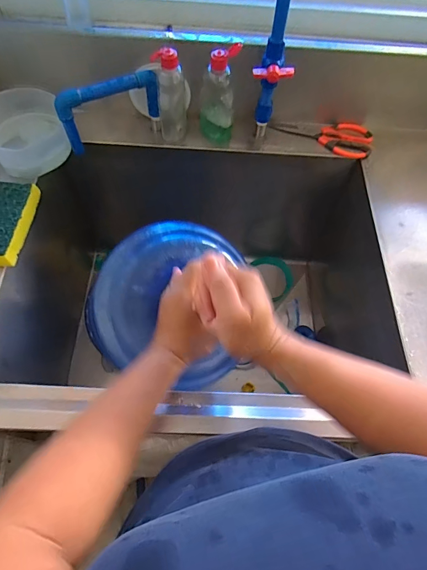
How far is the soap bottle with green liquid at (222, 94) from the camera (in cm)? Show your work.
Opposite edges: (232, 44), (218, 147)
Physical size across the line of sight ≈ 18.4 cm
Size in pixels = sqrt((232 - 218)^2 + (147 - 44)^2) = 104 px
Focal length ≈ 360 px
Distance from the camera = focal length * physical size / size in pixels = 360 * 18.4 / 104 = 63.7 cm
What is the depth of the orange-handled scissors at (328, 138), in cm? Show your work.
Opposite edges: (269, 125), (371, 147)
Physical size across the line of sight ≈ 20.5 cm
Size in pixels = sqrt((371 - 269)^2 + (147 - 125)^2) = 104 px
Distance from the camera = focal length * physical size / size in pixels = 360 * 20.5 / 104 = 71.0 cm
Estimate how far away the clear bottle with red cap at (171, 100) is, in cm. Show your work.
Opposite edges: (164, 47), (178, 142)
Physical size across the line of sight ≈ 16.8 cm
Size in pixels = sqrt((178 - 164)^2 + (142 - 47)^2) = 96 px
Distance from the camera = focal length * physical size / size in pixels = 360 * 16.8 / 96 = 63.0 cm
